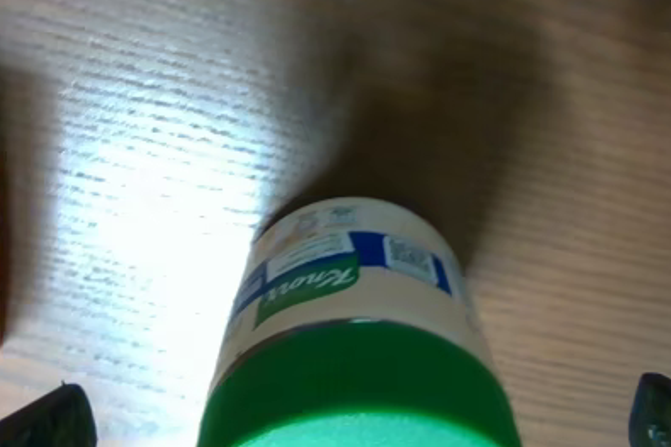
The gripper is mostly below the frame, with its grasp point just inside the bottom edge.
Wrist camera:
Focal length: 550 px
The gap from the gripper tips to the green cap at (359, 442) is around 0.5 centimeters.
